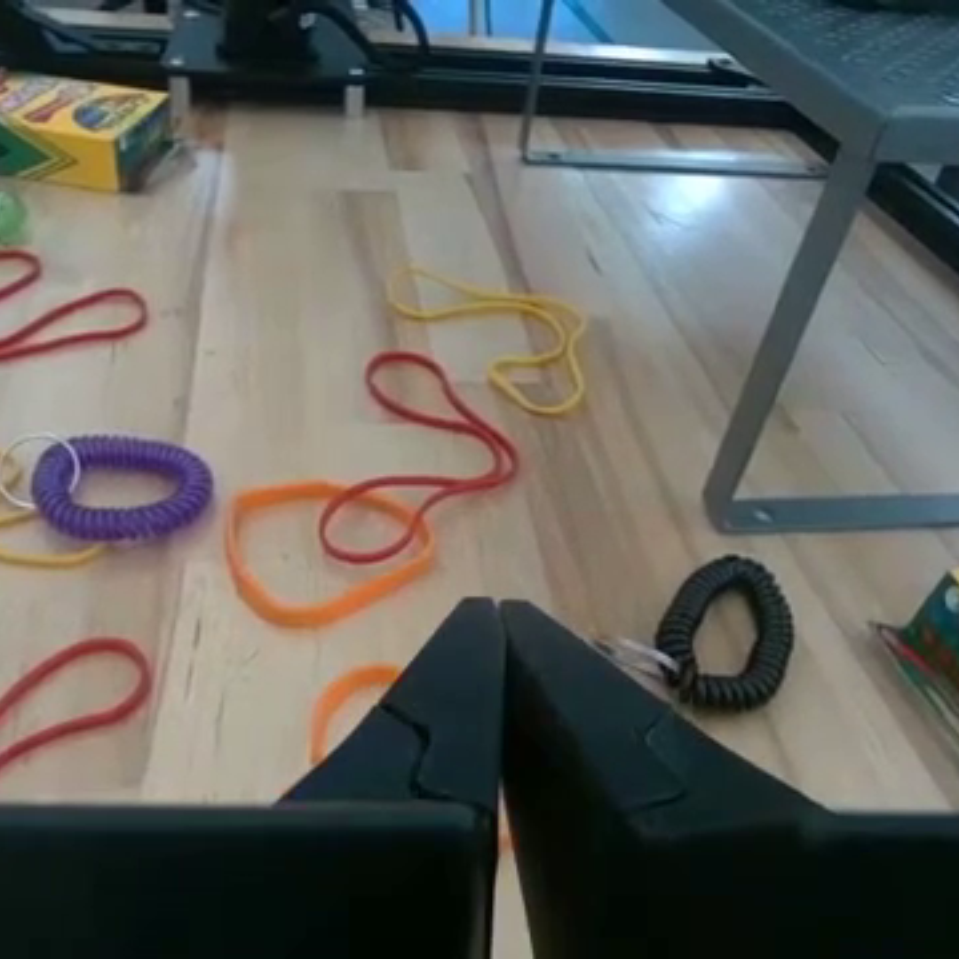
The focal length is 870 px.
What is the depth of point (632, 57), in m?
0.616
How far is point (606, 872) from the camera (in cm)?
6.3
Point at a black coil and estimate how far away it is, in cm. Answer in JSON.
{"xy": [733, 693], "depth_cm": 22.7}
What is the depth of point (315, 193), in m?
0.452
